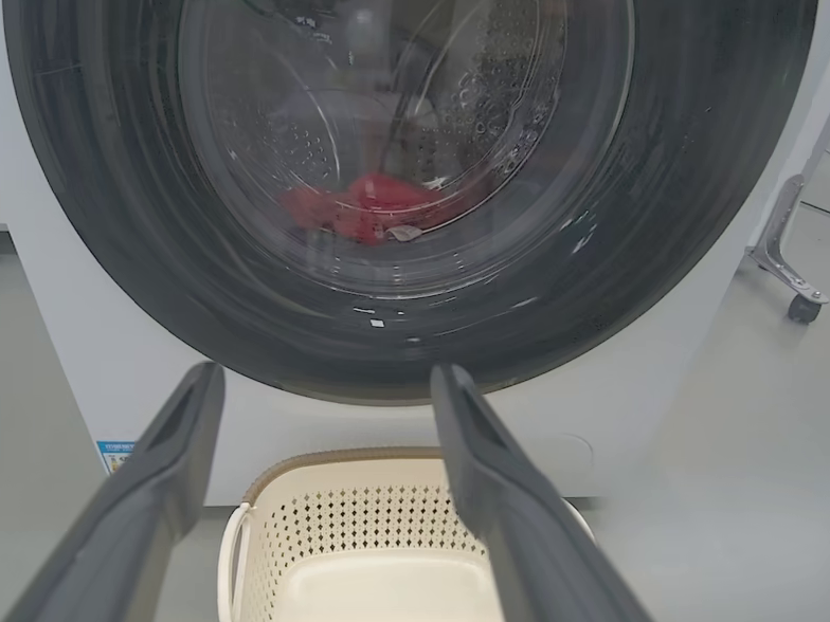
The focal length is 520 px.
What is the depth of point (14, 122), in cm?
32.5
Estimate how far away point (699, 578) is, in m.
0.566
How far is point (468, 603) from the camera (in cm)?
47.2
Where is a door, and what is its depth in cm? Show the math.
Pixel: (104, 187)
Edge pixels: (40, 163), (764, 163)
Apparent span = 764 - 40 = 724 px
Actual span ≈ 45.6 cm
Depth = focal length · actual span / apparent span = 520 · 45.6 / 724 = 32.8 cm
